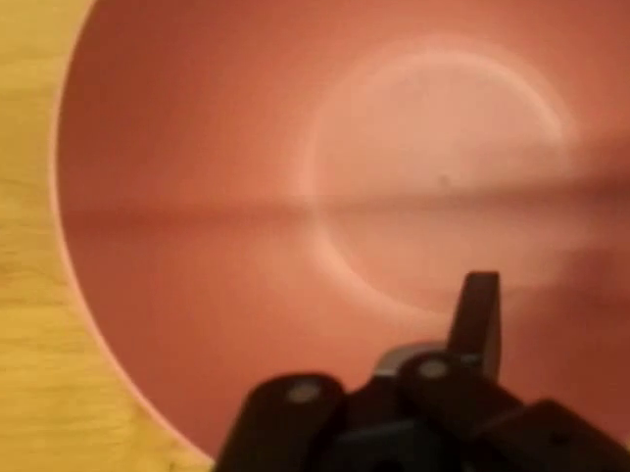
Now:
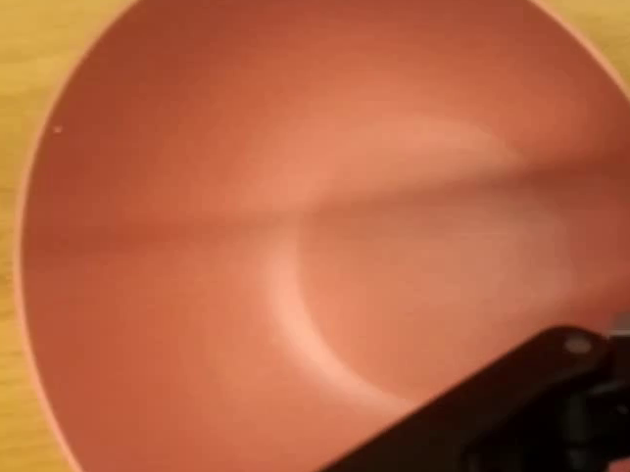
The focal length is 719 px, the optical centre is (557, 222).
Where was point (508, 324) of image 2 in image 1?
hidden
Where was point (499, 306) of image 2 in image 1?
hidden
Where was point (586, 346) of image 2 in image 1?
on the gripper
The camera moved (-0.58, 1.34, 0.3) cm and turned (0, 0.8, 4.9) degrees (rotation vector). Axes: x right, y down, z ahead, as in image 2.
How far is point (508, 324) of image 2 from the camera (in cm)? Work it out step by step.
Match in image 1: hidden, so can't triangulate
Depth by eye ≈ 22.4 cm
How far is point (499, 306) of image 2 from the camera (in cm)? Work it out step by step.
Match in image 1: hidden, so can't triangulate
Depth by eye ≈ 22.4 cm
